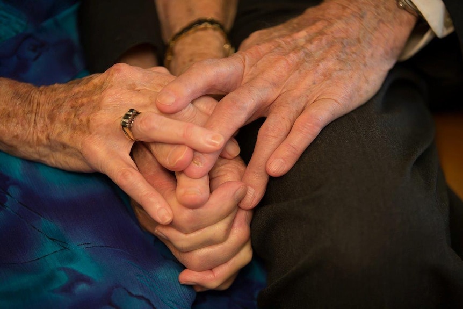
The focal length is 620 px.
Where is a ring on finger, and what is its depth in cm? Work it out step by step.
Pixel: (129, 122)
Endpoints: (127, 137), (130, 108)
Apparent size = √((130 − 127)² + (137 − 108)²) = 29 px
Physical size ≈ 2.1 cm
Distance from the camera = focal length × physical size ÷ apparent size = 620 × 2.1 ÷ 29 = 44.9 cm
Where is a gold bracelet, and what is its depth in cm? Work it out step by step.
Pixel: (193, 29)
Endpoints: (167, 45), (224, 29)
Apparent size = √((224 − 167)² + (45 − 29)²) = 59 px
Physical size ≈ 5.6 cm
Distance from the camera = focal length × physical size ÷ apparent size = 620 × 5.6 ÷ 59 = 58.8 cm
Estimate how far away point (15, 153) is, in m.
0.495
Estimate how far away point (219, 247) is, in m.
0.455
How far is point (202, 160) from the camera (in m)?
0.441
